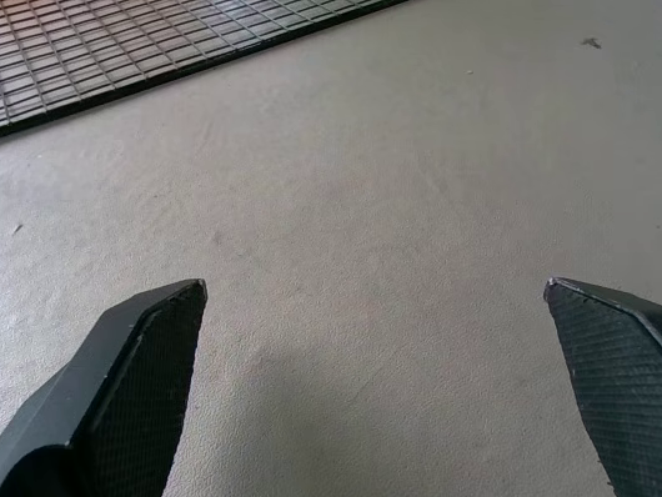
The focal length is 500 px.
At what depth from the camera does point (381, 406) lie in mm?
107

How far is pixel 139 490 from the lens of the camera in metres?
0.067

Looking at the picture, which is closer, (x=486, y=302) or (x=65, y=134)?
(x=486, y=302)

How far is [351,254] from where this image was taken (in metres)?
0.138

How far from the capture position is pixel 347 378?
0.112m

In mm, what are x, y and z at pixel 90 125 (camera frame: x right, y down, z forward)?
(-90, -46, 186)

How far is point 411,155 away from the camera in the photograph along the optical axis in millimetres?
168

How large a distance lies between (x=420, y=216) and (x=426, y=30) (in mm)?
123

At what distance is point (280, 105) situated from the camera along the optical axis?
0.623 feet

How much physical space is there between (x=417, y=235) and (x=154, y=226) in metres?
0.077

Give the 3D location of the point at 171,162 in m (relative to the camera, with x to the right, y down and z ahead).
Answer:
(-0.054, -0.029, 0.168)

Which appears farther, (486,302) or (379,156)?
(379,156)

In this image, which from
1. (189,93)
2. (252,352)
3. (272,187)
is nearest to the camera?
(252,352)

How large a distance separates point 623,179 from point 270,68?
0.141 metres

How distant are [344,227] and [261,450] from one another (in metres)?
0.067

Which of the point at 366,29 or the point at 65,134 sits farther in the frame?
the point at 366,29

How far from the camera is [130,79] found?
0.665ft

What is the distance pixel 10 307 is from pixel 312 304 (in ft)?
0.254

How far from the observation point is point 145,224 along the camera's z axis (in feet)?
0.483

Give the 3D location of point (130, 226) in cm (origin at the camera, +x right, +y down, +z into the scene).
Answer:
(-5.9, -0.6, 14.7)

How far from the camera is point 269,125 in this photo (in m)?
0.181

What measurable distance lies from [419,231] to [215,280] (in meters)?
0.059

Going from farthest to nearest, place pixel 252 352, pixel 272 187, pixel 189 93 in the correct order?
pixel 189 93, pixel 272 187, pixel 252 352
